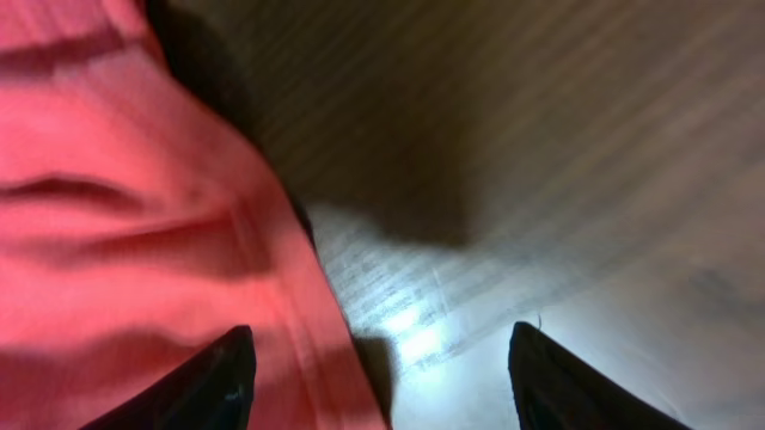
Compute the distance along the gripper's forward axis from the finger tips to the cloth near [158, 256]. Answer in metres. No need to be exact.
0.03 metres.
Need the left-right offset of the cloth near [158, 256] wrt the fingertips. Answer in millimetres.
66 millimetres to the left.
